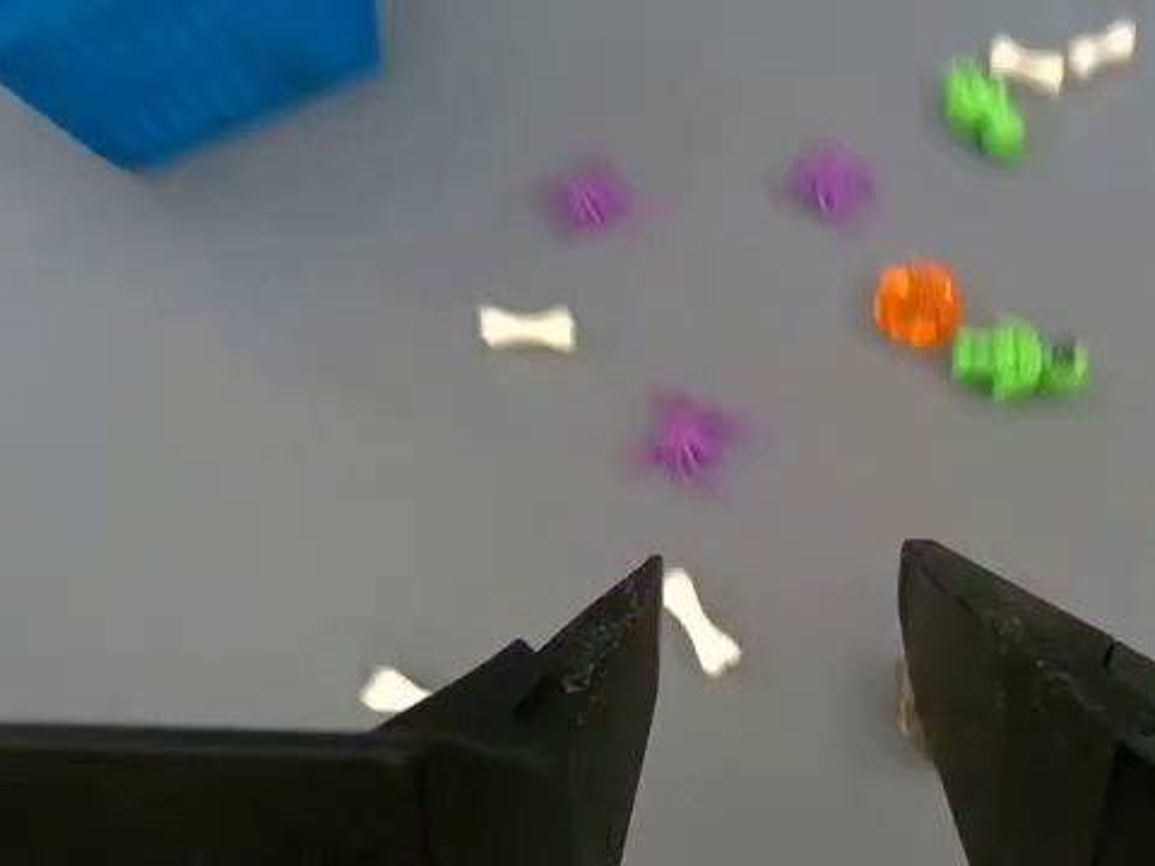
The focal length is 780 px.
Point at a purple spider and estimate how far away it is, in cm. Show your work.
Pixel: (696, 429)
Edges: (674, 475), (701, 405)
Span in pixels = sqrt((701 - 674)^2 + (475 - 405)^2) = 75 px
True span ≈ 2.1 cm
Distance from the camera = focal length * true span / span in pixels = 780 * 2.1 / 75 = 21.8 cm
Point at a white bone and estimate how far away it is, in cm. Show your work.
Pixel: (508, 328)
Edges: (480, 329), (573, 329)
Span in pixels = 573 - 480 = 93 px
True span ≈ 2.6 cm
Distance from the camera = focal length * true span / span in pixels = 780 * 2.6 / 93 = 21.8 cm
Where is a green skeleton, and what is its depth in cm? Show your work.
Pixel: (1016, 364)
Edges: (954, 358), (1086, 358)
Span in pixels = 1086 - 954 = 132 px
True span ≈ 3.5 cm
Distance from the camera = focal length * true span / span in pixels = 780 * 3.5 / 132 = 20.7 cm
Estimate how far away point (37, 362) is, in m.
0.21
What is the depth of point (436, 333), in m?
0.22
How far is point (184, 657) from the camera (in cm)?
17.9
